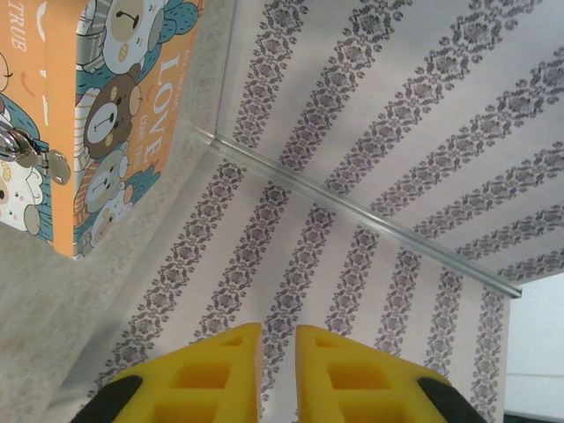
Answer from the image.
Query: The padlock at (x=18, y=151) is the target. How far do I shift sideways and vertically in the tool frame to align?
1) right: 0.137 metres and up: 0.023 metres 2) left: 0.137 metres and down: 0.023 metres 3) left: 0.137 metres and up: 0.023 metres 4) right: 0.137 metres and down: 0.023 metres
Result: 3
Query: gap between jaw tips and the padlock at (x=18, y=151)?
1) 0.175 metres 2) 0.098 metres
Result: 1
